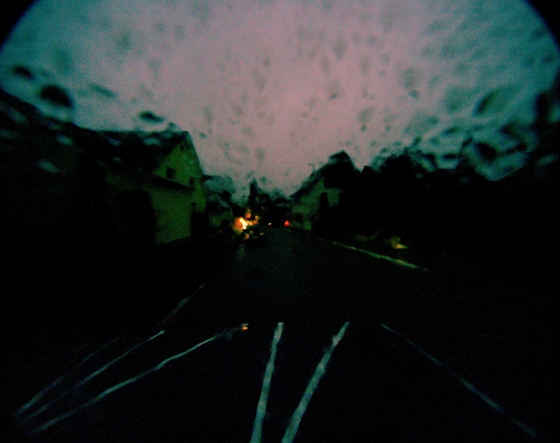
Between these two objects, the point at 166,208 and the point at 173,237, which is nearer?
the point at 166,208

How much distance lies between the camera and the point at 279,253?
10.7 m

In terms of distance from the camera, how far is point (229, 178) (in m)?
36.7

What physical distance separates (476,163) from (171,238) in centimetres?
2206

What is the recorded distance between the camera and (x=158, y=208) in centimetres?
952

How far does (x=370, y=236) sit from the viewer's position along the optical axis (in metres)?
12.2

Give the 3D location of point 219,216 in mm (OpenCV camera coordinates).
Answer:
(-7364, -905, 23476)

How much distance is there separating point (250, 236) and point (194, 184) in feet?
26.7

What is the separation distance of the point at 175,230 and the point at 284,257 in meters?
6.63

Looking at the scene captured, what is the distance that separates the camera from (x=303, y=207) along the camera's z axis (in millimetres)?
30288

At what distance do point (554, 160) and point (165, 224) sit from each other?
18.5 m

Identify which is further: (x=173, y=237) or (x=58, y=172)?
(x=173, y=237)

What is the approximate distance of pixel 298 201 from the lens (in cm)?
3534

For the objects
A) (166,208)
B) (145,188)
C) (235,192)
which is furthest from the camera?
(235,192)

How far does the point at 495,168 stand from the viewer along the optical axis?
5601mm

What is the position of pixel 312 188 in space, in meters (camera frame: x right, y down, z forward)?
(4.06, -4.54, 25.34)

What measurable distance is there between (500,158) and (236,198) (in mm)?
40682

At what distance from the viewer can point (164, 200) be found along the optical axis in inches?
395

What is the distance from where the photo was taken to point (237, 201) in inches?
1677

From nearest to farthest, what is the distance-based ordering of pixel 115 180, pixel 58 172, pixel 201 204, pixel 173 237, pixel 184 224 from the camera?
pixel 58 172
pixel 115 180
pixel 173 237
pixel 184 224
pixel 201 204

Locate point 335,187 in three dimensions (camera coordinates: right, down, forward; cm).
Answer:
(705, -467, 2549)

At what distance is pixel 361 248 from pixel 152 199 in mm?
11091

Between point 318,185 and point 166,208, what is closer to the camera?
point 166,208
